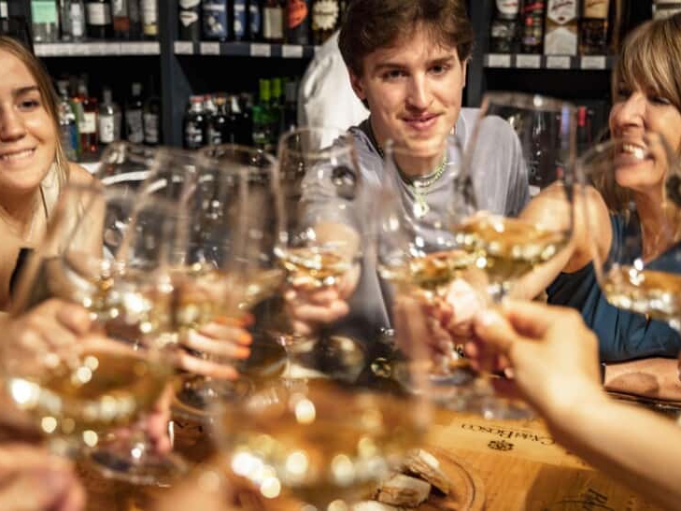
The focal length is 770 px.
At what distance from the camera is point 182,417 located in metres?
1.04

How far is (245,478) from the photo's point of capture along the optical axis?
2.11 feet

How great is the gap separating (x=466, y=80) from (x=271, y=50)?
32.2 inches

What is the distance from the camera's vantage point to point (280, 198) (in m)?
0.94

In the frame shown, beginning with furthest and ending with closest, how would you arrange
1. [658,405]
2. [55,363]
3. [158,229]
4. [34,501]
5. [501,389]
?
[658,405], [501,389], [158,229], [55,363], [34,501]

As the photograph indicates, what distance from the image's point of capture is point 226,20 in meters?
3.21

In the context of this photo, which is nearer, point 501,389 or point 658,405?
point 501,389

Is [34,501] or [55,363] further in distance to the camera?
[55,363]

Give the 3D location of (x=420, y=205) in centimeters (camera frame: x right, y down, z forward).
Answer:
(11, -7, 109)

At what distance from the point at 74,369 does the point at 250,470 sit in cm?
19

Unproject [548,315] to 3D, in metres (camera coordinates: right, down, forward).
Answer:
(0.23, 0.07, 0.84)

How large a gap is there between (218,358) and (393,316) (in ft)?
0.66

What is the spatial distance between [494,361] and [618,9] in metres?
2.27

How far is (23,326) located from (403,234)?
488 millimetres

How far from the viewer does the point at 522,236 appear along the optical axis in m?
1.01

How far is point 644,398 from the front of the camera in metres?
1.23

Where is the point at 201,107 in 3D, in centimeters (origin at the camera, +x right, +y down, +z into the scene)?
(-59, -62, 325)

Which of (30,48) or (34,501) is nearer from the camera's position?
(34,501)

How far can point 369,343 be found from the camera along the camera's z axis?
0.64 m

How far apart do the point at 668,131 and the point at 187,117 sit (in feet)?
6.99

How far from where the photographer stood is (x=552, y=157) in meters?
1.05

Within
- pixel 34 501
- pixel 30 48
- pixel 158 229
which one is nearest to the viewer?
pixel 34 501

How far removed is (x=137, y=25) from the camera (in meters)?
3.24
